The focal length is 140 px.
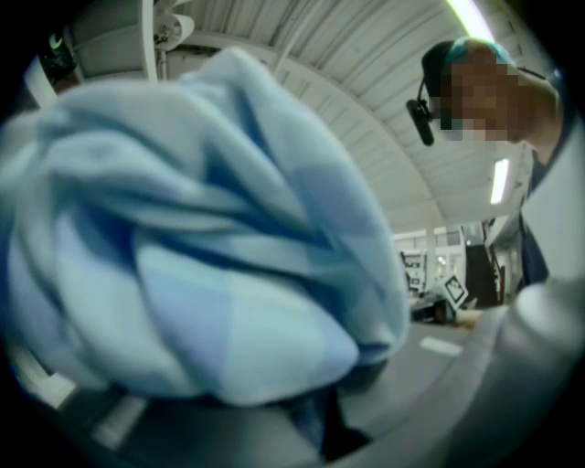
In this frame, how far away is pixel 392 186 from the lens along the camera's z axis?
217.4 cm

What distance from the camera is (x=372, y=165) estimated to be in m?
1.887

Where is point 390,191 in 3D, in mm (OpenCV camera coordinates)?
(1923, -845, 2336)

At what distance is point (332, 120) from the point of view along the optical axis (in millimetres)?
1327

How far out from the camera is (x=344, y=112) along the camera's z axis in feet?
3.920

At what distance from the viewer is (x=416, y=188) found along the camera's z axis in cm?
199.4

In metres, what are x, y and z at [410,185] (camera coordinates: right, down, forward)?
(2.118, -0.887, 1.968)

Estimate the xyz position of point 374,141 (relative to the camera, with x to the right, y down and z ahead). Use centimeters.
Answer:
(105.2, -121.3, 144.4)

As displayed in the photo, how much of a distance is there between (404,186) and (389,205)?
0.779m

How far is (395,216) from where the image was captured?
10.435 ft

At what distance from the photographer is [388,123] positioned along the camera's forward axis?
1.149 meters

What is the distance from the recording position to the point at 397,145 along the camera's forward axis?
4.262 ft

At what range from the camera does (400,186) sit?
83.43 inches

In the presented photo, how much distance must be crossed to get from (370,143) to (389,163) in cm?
50.3
